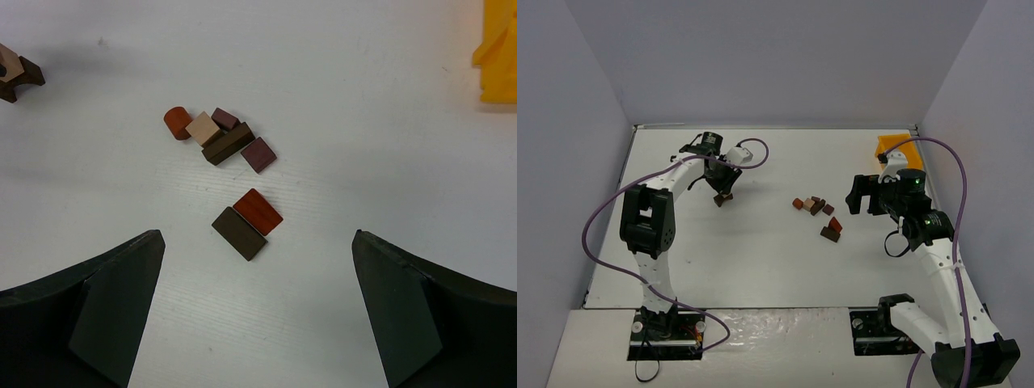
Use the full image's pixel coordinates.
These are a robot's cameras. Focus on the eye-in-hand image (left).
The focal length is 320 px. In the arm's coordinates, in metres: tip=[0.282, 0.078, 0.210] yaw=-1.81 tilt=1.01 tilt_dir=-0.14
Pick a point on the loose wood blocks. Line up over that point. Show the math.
Loose wood blocks: at (225, 137)
Going straight down, the gripper lands at: (289, 239)
Offset right in the image ≈ -0.066 m
Offset up in the image ≈ 0.110 m
Image right, in the arm's axes = (cos(yaw), sin(yaw)) = (cos(-1.81), sin(-1.81)) = (-0.237, -0.972)
Image up, in the arm's axes = (-sin(yaw), cos(yaw)) = (0.972, -0.237)
Move = offset right * image right + offset up * image up = -0.066 * (-0.237, -0.972) + 0.110 * (0.972, -0.237) = (0.123, 0.038) m
Goal = tip + move = (0.282, 0.078) + (0.123, 0.038) = (0.405, 0.116) m
Distance to move = sqrt(0.123^2 + 0.038^2) = 0.129 m
Lined up before the move (within 0.02 m)? 0.129 >= 0.02, so no
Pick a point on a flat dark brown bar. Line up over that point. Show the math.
Flat dark brown bar: at (240, 232)
Going straight down, the gripper lands at: (289, 239)
Offset right in the image ≈ -0.052 m
Offset up in the image ≈ 0.007 m
Image right, in the arm's axes = (cos(yaw), sin(yaw)) = (cos(-1.81), sin(-1.81)) = (-0.237, -0.972)
Image up, in the arm's axes = (-sin(yaw), cos(yaw)) = (0.972, -0.237)
Move = offset right * image right + offset up * image up = -0.052 * (-0.237, -0.972) + 0.007 * (0.972, -0.237) = (0.019, 0.049) m
Goal = tip + move = (0.282, 0.078) + (0.019, 0.049) = (0.301, 0.127) m
Distance to move = sqrt(0.019^2 + 0.049^2) = 0.053 m
Lined up before the move (within 0.02 m)? 0.053 >= 0.02, so no
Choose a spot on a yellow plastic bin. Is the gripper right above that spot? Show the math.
Yellow plastic bin: at (495, 56)
Going straight down, the gripper lands at: (289, 239)
Offset right in the image ≈ 0.206 m
Offset up in the image ≈ 0.174 m
Image right, in the arm's axes = (cos(yaw), sin(yaw)) = (cos(-1.81), sin(-1.81)) = (-0.237, -0.972)
Image up, in the arm's axes = (-sin(yaw), cos(yaw)) = (0.972, -0.237)
Move = offset right * image right + offset up * image up = 0.206 * (-0.237, -0.972) + 0.174 * (0.972, -0.237) = (0.120, -0.241) m
Goal = tip + move = (0.282, 0.078) + (0.120, -0.241) = (0.402, -0.163) m
Distance to move = sqrt(0.120^2 + (-0.241)^2) = 0.269 m
Lined up (within 0.02 m)? 0.269 >= 0.02, so no
